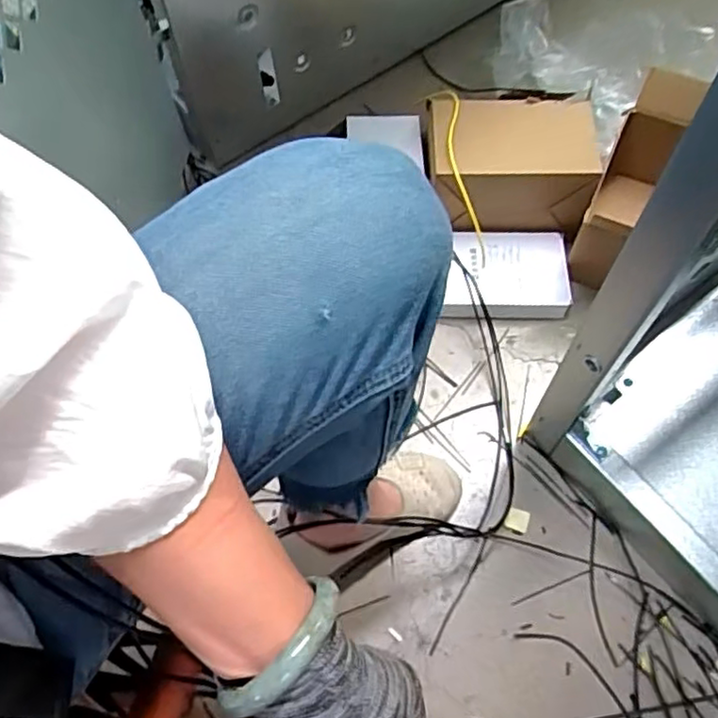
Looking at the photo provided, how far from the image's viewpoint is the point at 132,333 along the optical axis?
0.819 ft

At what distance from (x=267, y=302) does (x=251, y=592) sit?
12.5cm

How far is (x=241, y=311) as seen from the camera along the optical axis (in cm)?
29.6

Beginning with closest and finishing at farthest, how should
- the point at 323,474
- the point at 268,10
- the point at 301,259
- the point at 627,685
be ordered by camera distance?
the point at 301,259
the point at 323,474
the point at 627,685
the point at 268,10

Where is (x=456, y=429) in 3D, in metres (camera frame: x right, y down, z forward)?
(0.116, 0.083, 0.784)

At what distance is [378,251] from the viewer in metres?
0.293

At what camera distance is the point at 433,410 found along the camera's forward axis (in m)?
0.793

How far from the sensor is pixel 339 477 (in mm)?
450

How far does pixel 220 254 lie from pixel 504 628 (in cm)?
54.6

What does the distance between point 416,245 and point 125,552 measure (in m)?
0.182

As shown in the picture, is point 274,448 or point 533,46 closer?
point 274,448

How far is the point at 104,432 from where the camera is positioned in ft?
0.824

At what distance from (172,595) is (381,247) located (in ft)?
0.574

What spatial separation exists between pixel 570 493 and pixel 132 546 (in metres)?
0.588

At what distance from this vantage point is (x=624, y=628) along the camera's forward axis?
675 millimetres

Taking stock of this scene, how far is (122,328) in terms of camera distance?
248 millimetres

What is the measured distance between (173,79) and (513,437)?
2.050ft

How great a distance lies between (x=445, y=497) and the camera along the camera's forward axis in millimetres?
703

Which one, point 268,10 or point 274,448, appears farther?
point 268,10

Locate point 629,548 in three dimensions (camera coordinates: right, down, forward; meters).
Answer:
(0.289, 0.203, 0.706)

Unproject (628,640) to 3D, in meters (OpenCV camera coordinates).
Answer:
(0.274, 0.285, 0.670)

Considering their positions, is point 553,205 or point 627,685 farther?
point 553,205

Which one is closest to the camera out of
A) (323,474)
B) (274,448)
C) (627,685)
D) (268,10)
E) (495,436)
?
(274,448)
